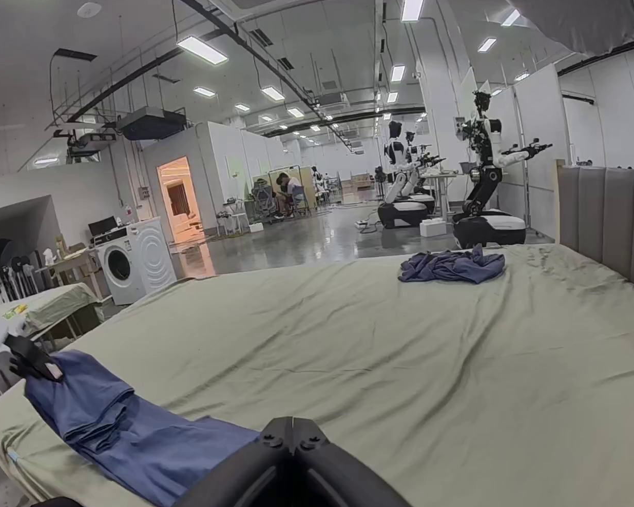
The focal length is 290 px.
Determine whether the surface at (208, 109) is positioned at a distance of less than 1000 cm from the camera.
yes
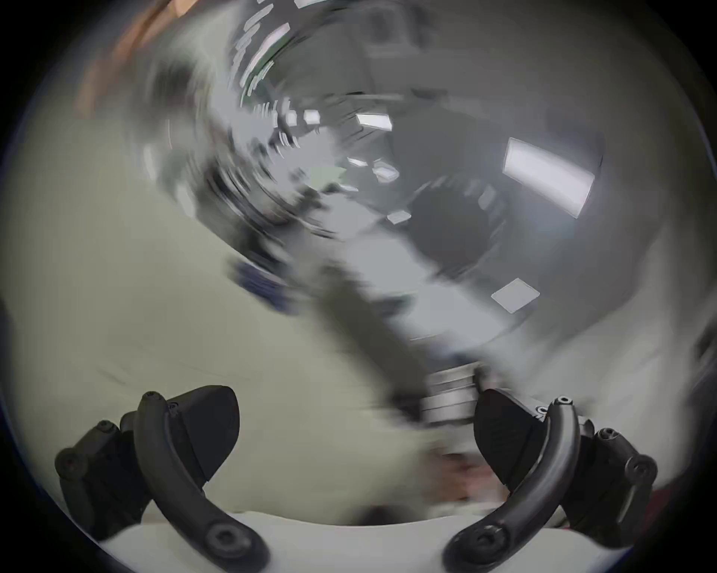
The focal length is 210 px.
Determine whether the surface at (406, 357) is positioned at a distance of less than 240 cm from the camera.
yes
